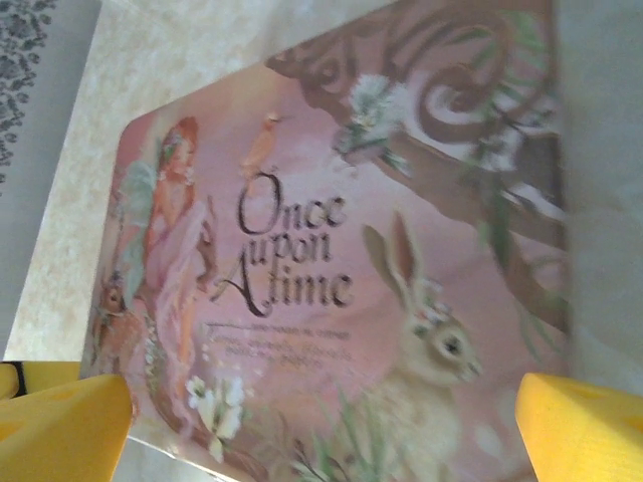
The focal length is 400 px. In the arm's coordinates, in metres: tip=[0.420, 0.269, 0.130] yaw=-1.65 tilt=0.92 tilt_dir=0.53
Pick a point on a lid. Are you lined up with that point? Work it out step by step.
Lid: pixel (332, 281)
Spot straight below the gripper: (390, 384)
Offset right in the image: about -0.021 m
Offset up in the image: about 0.033 m
Image right, in the arm's axes = (cos(yaw), sin(yaw)) = (cos(-1.65), sin(-1.65)) = (-0.079, -0.997)
Image up, in the arm's axes = (-sin(yaw), cos(yaw)) = (0.997, -0.079)
Move = offset right * image right + offset up * image up = -0.021 * (-0.079, -0.997) + 0.033 * (0.997, -0.079) = (0.035, 0.018) m
Target = tip + move = (0.420, 0.269) + (0.035, 0.018) = (0.455, 0.287) m
Distance to move = sqrt(0.035^2 + 0.018^2) = 0.039 m
Lined up (within 0.02 m)? 0.039 >= 0.02, so no
